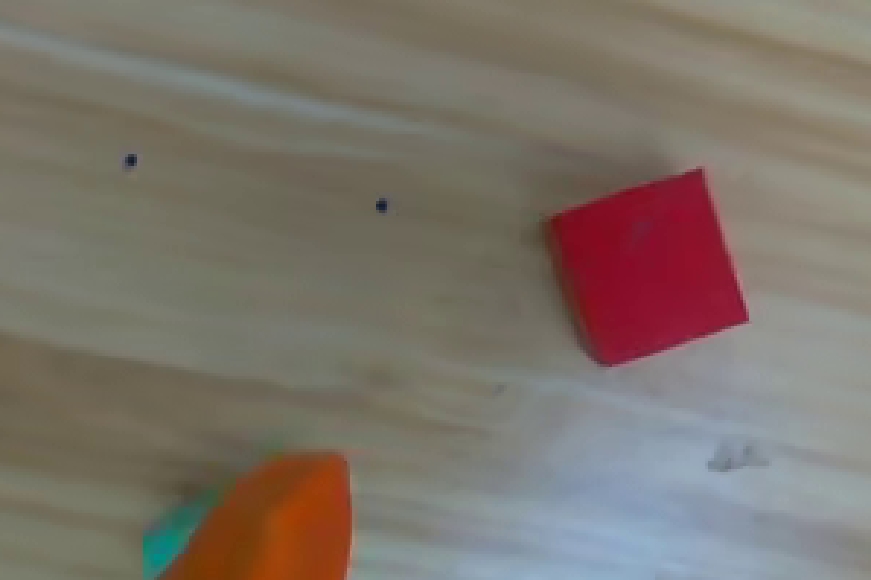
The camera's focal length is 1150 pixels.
Query: Jaw opening for the small matte red cube?
A. 0.9 in
B. 1.6 in
C. 2.9 in
Result: B
Query: What distance separates the small matte red cube from the camera?
A. 11.1 in
B. 5.1 in
Result: A
